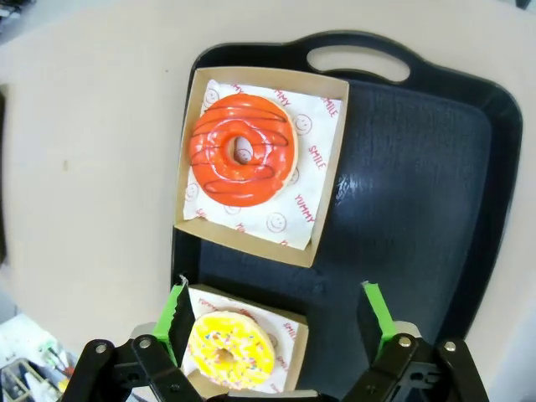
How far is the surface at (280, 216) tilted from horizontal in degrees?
~9°
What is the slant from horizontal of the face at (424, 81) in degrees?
~52°
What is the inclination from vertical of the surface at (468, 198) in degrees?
~90°
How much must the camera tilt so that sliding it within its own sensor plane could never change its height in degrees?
~19°
